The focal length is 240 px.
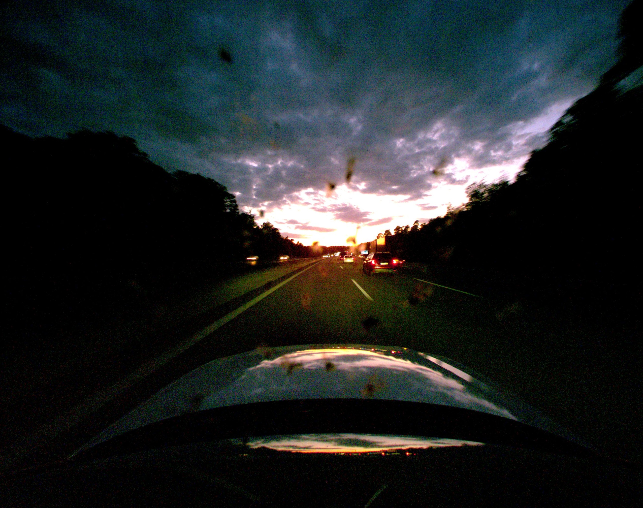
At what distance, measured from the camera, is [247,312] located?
6498 millimetres

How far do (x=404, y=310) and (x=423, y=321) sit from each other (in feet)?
3.63

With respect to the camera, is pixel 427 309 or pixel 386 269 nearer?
pixel 427 309

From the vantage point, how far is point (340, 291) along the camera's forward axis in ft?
32.6

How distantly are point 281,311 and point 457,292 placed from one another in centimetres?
682

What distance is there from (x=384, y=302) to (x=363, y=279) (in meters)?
7.05

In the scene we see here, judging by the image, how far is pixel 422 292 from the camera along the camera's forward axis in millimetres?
9363

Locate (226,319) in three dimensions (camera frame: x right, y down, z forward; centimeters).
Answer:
(-238, 160, 578)

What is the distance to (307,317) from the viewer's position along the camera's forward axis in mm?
6035

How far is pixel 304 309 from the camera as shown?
6.77 meters

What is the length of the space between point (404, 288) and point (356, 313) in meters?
5.02

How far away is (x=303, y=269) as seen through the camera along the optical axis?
2542cm

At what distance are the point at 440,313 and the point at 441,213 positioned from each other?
7381 centimetres

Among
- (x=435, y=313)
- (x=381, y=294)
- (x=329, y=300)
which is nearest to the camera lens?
(x=435, y=313)

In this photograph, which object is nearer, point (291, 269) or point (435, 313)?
point (435, 313)

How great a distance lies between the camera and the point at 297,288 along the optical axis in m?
11.2

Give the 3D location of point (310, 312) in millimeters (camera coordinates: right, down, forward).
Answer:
(-421, 1569, 6373)

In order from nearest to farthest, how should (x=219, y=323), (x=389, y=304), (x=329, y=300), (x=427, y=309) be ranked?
(x=219, y=323) → (x=427, y=309) → (x=389, y=304) → (x=329, y=300)

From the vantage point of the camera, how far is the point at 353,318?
578 centimetres

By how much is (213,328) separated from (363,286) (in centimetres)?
764

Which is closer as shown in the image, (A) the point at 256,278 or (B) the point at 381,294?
(B) the point at 381,294

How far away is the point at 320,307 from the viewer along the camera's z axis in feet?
22.9

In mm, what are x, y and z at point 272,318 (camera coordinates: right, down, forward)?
(-1306, 1576, 5814)
